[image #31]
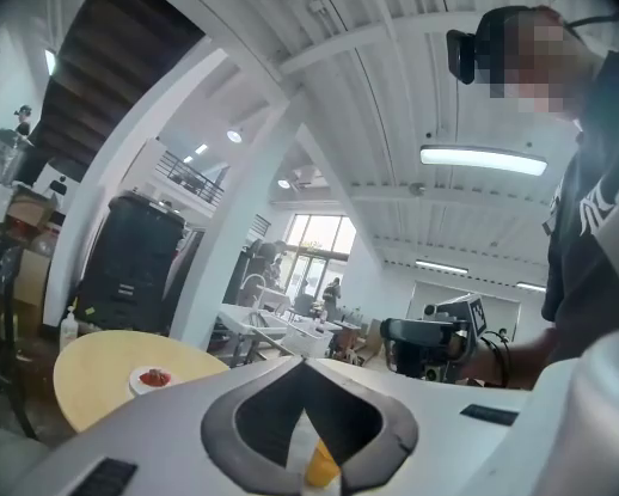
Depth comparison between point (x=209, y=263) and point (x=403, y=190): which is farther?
Point (x=403, y=190).
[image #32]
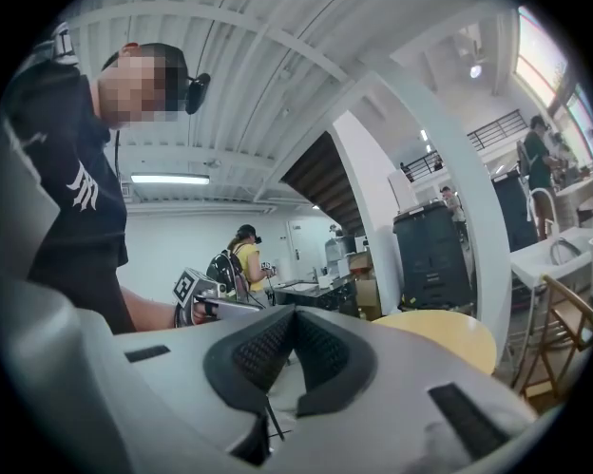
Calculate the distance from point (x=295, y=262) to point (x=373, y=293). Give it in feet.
9.6 feet.
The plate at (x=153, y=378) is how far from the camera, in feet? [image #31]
1.1 feet.
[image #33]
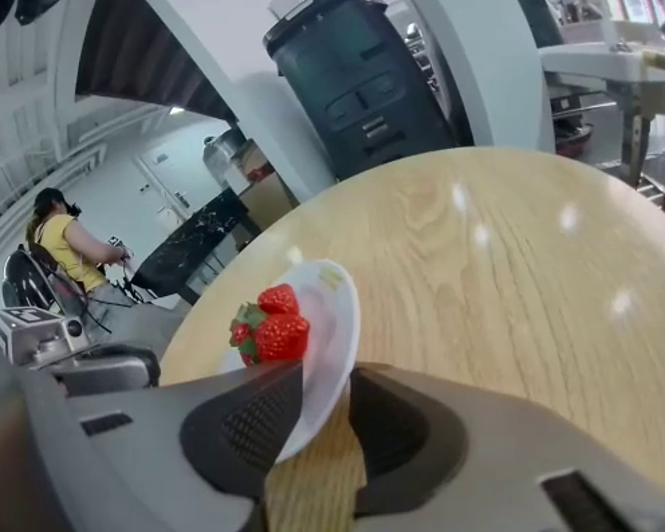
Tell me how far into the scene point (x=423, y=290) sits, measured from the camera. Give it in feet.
0.4 feet.
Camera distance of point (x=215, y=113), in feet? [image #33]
6.6 feet.
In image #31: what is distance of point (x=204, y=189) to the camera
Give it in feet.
18.7 feet.
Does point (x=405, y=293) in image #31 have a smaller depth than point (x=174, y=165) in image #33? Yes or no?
No.
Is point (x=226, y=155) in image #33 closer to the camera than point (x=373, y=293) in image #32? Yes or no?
No.
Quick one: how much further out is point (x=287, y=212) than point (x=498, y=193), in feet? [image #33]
2.8 feet.
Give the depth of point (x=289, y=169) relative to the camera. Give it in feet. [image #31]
20.2 feet.
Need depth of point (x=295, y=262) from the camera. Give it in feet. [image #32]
13.2 feet.
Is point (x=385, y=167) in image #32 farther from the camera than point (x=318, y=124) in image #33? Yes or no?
Yes.
